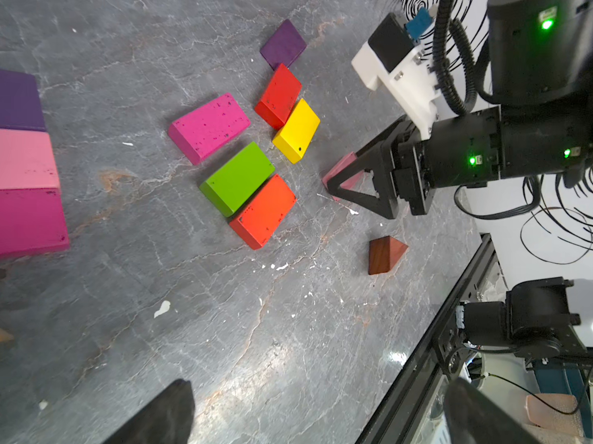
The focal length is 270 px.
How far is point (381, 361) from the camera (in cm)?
30.4
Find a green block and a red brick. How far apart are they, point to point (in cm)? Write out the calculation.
Green block: at (235, 181), depth ~ 21.1 cm
Red brick: at (275, 105), depth ~ 25.6 cm
Difference in the image plane ~ 8.1 cm
Depth difference = 25.6 - 21.1 = 4.5 cm
Straight-line distance = sqrt(difference in the image plane**2 + depth difference**2) = sqrt(8.1**2 + 4.5**2) = 9.3 cm
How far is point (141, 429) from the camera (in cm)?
7.0
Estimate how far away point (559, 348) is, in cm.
33.6
